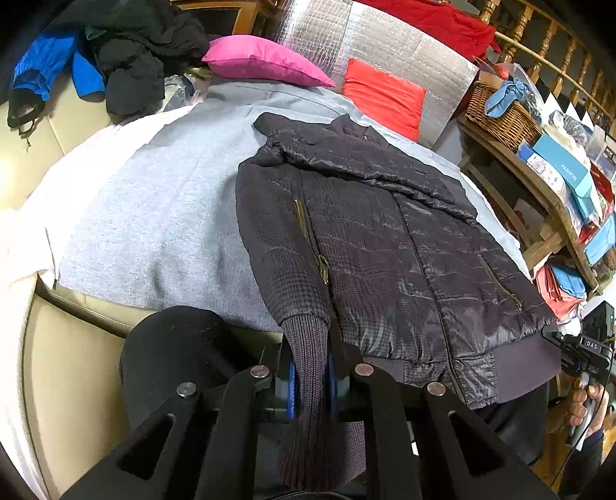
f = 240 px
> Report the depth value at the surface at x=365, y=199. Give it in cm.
29.4 centimetres
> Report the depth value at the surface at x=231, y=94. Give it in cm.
50.8 centimetres
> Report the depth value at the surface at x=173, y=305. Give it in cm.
17.8 centimetres
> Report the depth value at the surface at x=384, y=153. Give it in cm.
37.2 centimetres
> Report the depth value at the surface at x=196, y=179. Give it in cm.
27.7 centimetres
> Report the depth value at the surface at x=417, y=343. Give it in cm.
17.7 centimetres
